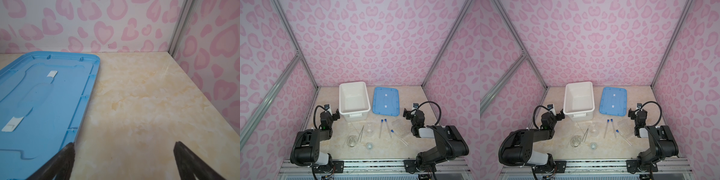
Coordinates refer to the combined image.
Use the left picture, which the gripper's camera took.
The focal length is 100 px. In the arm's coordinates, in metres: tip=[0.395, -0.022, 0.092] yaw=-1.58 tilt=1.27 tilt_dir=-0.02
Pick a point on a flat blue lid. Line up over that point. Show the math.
Flat blue lid: pixel (35, 101)
Going straight down, the gripper lands at: (121, 168)
Error right in the picture ≈ -0.186 m
Error up in the picture ≈ 0.111 m
Picture right, in the arm's axes = (cos(yaw), sin(yaw)) = (cos(-1.58), sin(-1.58)) = (-0.009, -1.000)
Picture up, in the arm's axes = (-sin(yaw), cos(yaw)) = (1.000, -0.009)
Move = error right · picture right + error up · picture up = -0.186 · (-0.009, -1.000) + 0.111 · (1.000, -0.009) = (0.113, 0.185) m
New position = tip + move = (0.395, -0.022) + (0.113, 0.185) = (0.508, 0.163) m
Distance to move = √(0.113² + 0.185²) = 0.217 m
Already lined up (within 0.02 m)? 0.217 ≥ 0.02, so no
